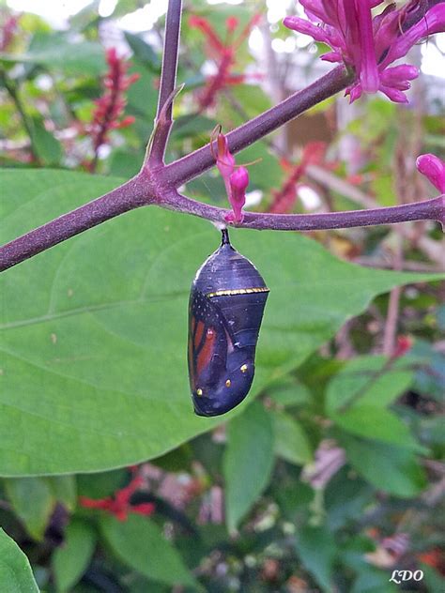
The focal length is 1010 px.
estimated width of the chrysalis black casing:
0.5 inches
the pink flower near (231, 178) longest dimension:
0.6 inches
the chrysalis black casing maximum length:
1.3 inches
